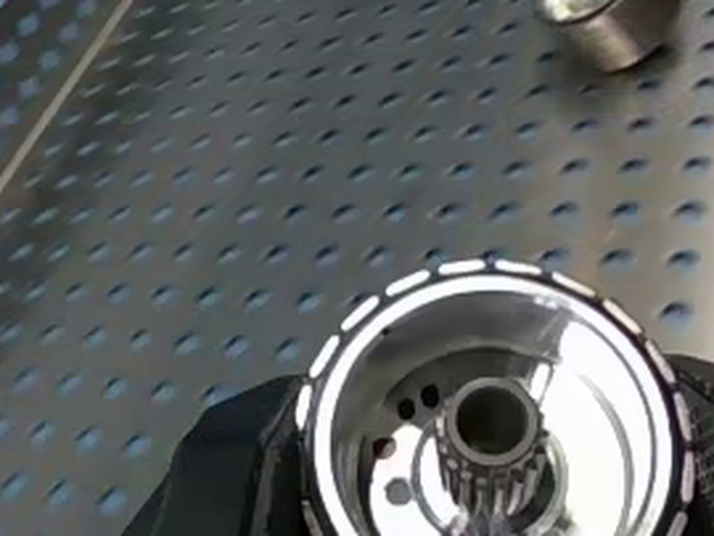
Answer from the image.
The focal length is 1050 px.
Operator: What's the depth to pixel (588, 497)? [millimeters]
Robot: 95 millimeters.
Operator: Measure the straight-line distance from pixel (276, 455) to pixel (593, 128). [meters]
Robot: 0.217 meters.
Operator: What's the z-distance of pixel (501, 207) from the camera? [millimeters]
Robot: 275 millimeters.
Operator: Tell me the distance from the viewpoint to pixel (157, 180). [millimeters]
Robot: 327 millimeters.
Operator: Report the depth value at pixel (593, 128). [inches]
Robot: 11.2 inches.
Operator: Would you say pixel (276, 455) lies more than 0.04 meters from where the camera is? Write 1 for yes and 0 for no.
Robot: 1
